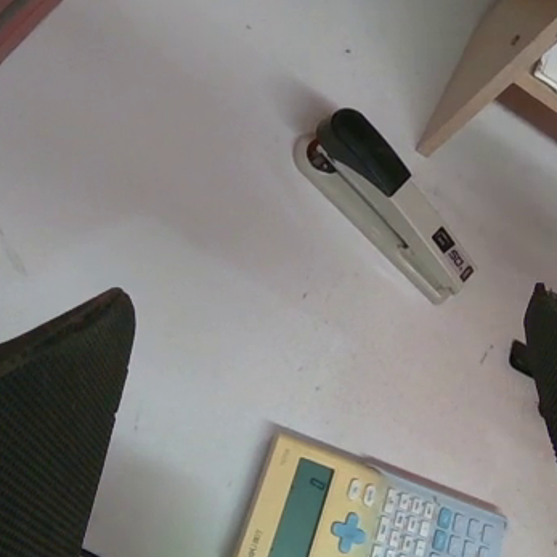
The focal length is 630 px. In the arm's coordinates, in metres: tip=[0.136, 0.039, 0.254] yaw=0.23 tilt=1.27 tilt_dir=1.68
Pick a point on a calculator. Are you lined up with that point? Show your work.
Calculator: pixel (358, 536)
Where the gripper would land if lowered straight down: (178, 402)
Error right in the picture: about 0.106 m
Error up in the picture: about -0.073 m
Picture right, in the arm's axes = (cos(yaw), sin(yaw)) = (cos(0.23), sin(0.23)) = (0.974, 0.228)
Picture up, in the arm's axes = (-sin(yaw), cos(yaw)) = (-0.228, 0.974)
Move = error right * picture right + error up * picture up = 0.106 * (0.974, 0.228) + (-0.073) * (-0.228, 0.974) = (0.120, -0.047) m
New position = tip + move = (0.136, 0.039) + (0.120, -0.047) = (0.256, -0.008) m
Distance to move = sqrt(0.120^2 + (-0.047)^2) = 0.129 m
Lined up (within 0.02 m)? 0.129 >= 0.02, so no
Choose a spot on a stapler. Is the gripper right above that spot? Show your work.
Stapler: pixel (347, 159)
Where the gripper would land if lowered straight down: (178, 402)
Error right in the picture: about 0.089 m
Error up in the picture: about 0.151 m
Picture right, in the arm's axes = (cos(yaw), sin(yaw)) = (cos(0.23), sin(0.23)) = (0.974, 0.228)
Picture up, in the arm's axes = (-sin(yaw), cos(yaw)) = (-0.228, 0.974)
Move = error right * picture right + error up * picture up = 0.089 * (0.974, 0.228) + 0.151 * (-0.228, 0.974) = (0.052, 0.167) m
New position = tip + move = (0.136, 0.039) + (0.052, 0.167) = (0.188, 0.206) m
Distance to move = sqrt(0.052^2 + 0.167^2) = 0.175 m
Lined up (within 0.02 m)? 0.175 >= 0.02, so no
